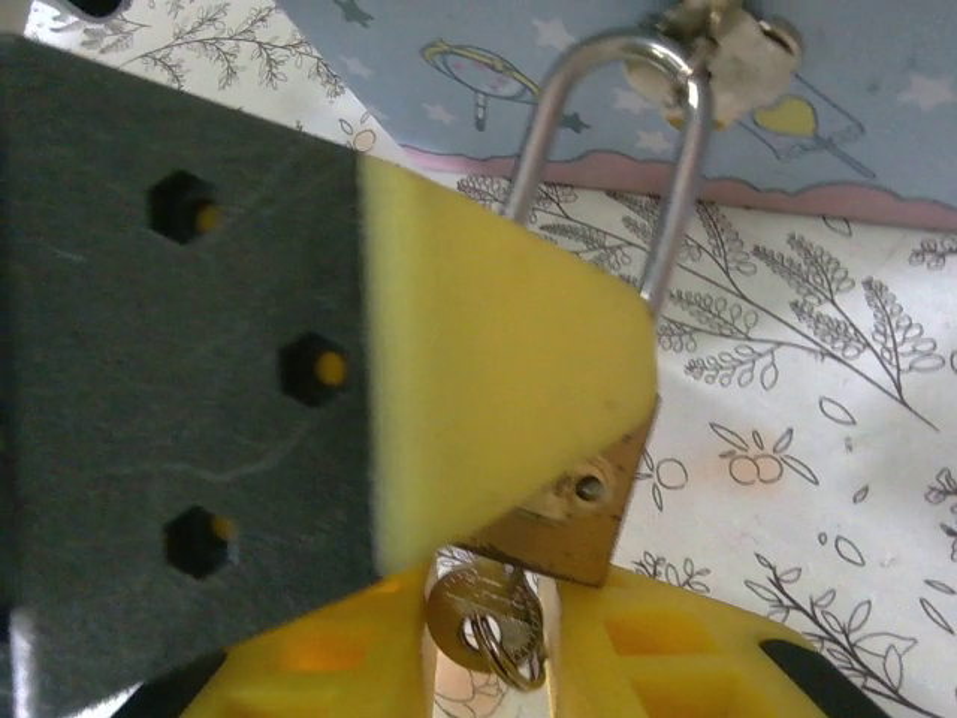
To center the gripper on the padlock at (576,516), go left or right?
Right.
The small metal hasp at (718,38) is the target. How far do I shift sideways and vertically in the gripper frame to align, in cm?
Right by 3.0 centimeters, then up by 7.8 centimeters.
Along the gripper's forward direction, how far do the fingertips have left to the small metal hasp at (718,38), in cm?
Around 1.7 centimeters.
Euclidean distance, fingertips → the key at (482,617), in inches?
Around 0.5 inches.
